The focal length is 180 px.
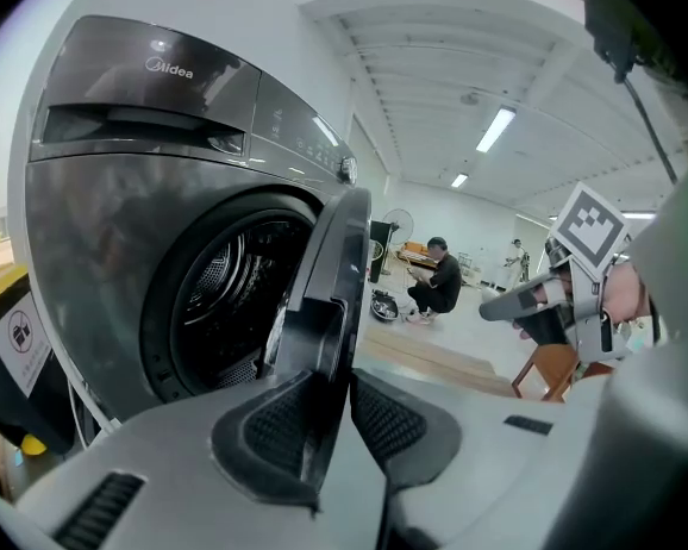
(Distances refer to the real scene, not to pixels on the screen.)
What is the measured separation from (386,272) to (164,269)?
404.7 centimetres

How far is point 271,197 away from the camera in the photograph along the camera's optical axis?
0.726 feet

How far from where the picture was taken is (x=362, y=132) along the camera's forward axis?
8.307 ft

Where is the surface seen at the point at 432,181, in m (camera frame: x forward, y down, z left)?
(4.852, -2.800, -2.656)

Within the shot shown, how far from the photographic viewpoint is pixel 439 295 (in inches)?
67.97

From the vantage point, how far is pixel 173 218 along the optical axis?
0.119 meters

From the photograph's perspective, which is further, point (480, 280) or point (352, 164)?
point (480, 280)

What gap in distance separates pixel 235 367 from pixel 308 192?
376 millimetres

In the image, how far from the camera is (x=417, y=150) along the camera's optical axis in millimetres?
3513

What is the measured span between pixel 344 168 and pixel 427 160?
4.716 meters

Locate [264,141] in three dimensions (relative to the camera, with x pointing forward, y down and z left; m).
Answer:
(0.178, -0.163, 0.091)

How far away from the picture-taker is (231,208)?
0.571 ft

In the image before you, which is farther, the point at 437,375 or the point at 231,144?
the point at 437,375

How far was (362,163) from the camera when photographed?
2.861 metres

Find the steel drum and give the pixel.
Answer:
(217,291)

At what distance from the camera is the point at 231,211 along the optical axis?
176 mm

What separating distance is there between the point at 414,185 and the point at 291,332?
20.416 ft
